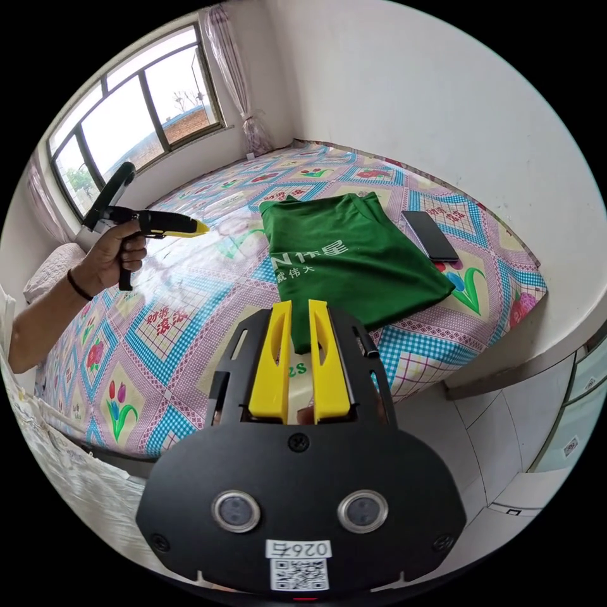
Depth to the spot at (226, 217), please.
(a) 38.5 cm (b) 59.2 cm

(b) 59.2 cm

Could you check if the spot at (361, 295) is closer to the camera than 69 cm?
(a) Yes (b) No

(a) Yes

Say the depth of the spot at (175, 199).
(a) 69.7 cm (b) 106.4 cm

(b) 106.4 cm

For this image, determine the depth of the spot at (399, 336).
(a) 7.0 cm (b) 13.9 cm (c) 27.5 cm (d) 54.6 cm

(c) 27.5 cm

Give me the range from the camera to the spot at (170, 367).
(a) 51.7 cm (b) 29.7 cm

(b) 29.7 cm

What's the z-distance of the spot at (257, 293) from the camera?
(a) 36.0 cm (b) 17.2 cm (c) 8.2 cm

(a) 36.0 cm

